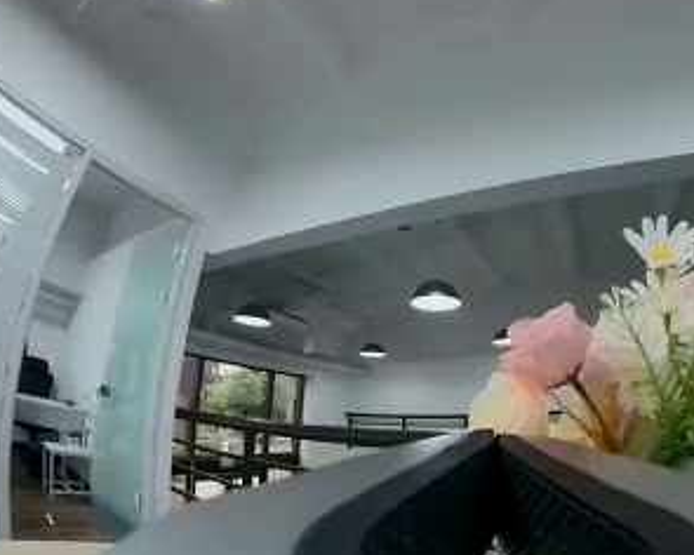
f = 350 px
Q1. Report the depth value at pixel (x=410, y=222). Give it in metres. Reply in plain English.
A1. By my estimate, pixel (x=410, y=222) is 2.11 meters from the camera.

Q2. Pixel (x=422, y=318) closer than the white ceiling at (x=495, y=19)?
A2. nope

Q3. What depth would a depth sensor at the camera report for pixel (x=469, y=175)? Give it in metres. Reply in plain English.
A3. The estimated depth of pixel (x=469, y=175) from the camera is 1.77 meters.

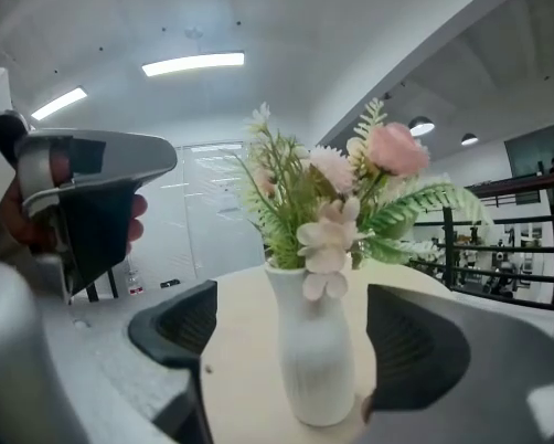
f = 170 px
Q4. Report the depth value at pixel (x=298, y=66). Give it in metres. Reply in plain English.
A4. By my estimate, pixel (x=298, y=66) is 2.17 meters from the camera.

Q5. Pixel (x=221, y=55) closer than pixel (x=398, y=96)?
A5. yep

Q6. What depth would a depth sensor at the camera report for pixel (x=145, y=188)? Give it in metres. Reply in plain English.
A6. The estimated depth of pixel (x=145, y=188) from the camera is 2.36 meters.

